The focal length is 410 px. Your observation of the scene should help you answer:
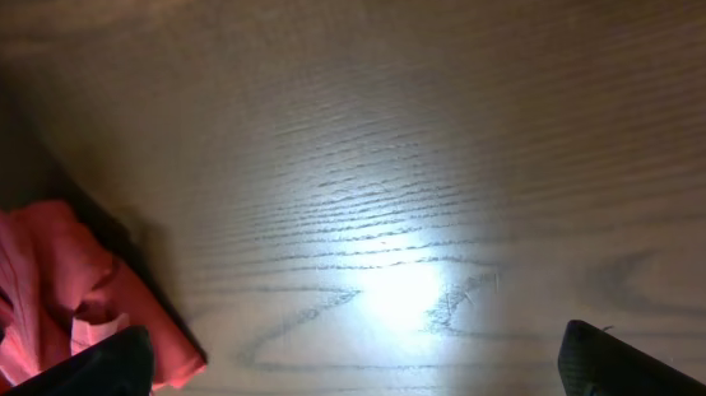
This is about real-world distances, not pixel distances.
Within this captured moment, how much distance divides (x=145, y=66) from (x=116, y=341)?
0.186m

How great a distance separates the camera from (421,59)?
20.2 centimetres

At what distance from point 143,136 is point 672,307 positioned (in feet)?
1.037

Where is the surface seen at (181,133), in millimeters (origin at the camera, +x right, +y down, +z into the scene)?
(-97, -37, 235)

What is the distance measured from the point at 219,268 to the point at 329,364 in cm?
9.9

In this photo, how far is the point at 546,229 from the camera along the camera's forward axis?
0.223 metres

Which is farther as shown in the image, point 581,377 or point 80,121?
point 80,121

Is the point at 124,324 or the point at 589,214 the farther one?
the point at 124,324

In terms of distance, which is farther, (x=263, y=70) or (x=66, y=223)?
(x=66, y=223)

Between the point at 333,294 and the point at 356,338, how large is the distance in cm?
3.5

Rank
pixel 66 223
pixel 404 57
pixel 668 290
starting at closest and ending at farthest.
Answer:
pixel 404 57 → pixel 668 290 → pixel 66 223

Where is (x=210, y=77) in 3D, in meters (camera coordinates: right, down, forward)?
(-0.076, -0.064, 0.221)

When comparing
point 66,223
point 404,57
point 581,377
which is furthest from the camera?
point 66,223

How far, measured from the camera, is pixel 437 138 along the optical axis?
0.214 metres

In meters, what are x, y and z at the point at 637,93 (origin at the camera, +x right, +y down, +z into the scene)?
(0.133, -0.049, 0.193)

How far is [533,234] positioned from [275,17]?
176 millimetres

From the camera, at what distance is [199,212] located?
25.2 centimetres

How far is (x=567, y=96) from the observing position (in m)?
0.198

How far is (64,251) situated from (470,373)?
0.261m

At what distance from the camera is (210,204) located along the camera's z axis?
24.9 cm

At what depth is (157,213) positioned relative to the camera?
257 millimetres

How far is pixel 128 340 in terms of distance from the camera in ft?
0.279

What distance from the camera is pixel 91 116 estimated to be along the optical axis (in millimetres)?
240
